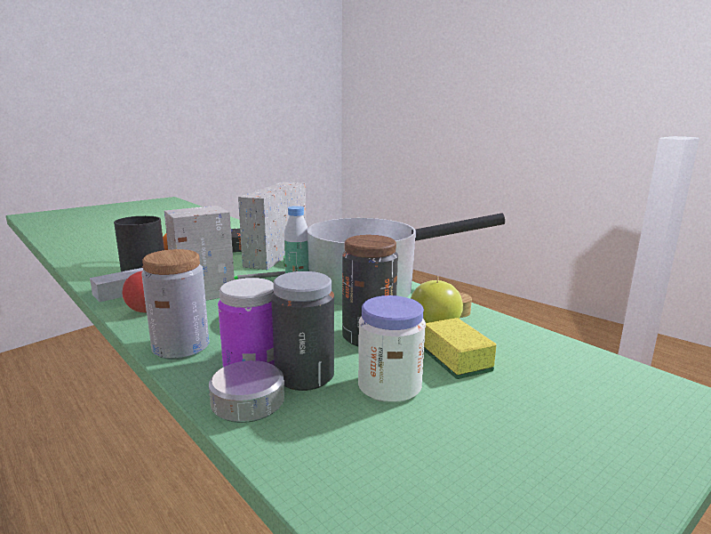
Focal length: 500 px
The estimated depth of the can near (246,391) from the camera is 0.554 m.
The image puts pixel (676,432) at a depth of 0.547 m.
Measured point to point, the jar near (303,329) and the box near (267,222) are 0.496 m apart.
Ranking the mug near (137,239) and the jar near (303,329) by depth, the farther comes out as the mug.
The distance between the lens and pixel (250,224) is 1.043 m.
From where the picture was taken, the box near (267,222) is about 1.041 m away.
